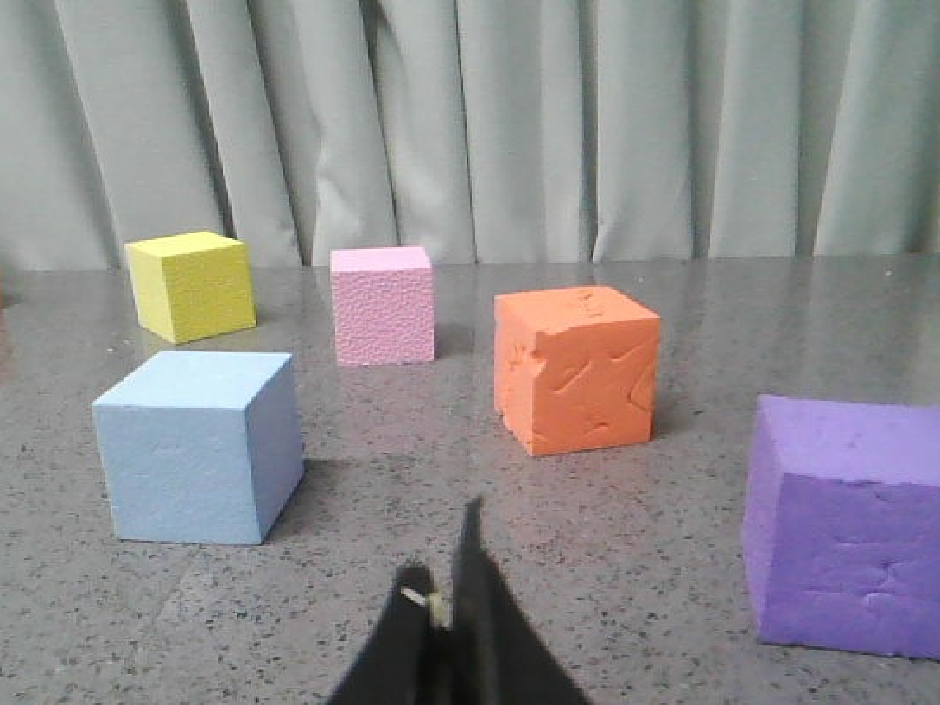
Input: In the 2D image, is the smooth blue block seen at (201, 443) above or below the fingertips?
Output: above
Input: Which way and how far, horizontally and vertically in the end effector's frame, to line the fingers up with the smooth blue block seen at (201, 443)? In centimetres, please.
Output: left 9.1cm; down 5.7cm
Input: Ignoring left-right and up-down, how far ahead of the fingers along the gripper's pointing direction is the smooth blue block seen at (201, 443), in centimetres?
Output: approx. 19.3cm
